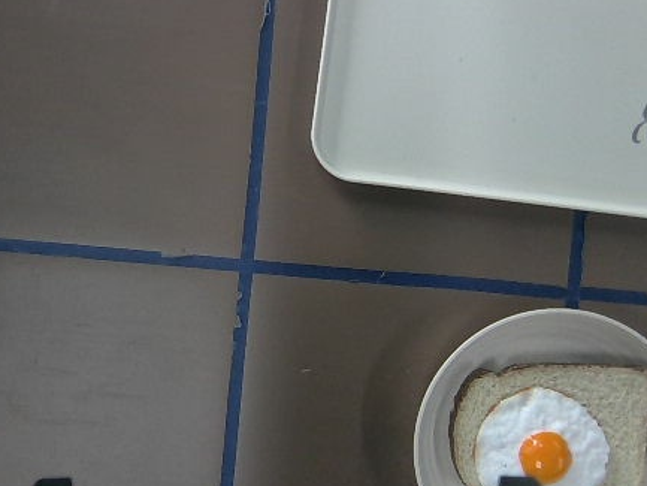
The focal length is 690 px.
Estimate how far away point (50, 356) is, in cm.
52.1
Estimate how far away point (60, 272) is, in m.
0.520
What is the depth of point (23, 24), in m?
0.518
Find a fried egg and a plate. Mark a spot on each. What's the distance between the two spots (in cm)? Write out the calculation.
Fried egg: pixel (541, 434), depth ≈ 48.2 cm
Plate: pixel (552, 334), depth ≈ 49.7 cm
Offset in the image plane ≈ 6.9 cm
Depth offset = 49.7 - 48.2 = 1.5 cm
Total distance = √(offset in the image plane² + depth offset²) = √(6.9² + 1.5²) = 7.1 cm
